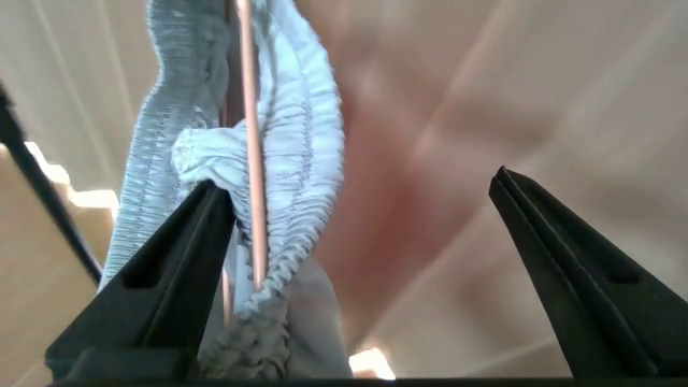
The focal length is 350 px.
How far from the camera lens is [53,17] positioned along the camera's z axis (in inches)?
19.43

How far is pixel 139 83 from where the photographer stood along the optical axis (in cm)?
53.6

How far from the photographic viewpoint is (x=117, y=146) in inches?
28.34

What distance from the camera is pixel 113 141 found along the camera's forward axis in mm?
703
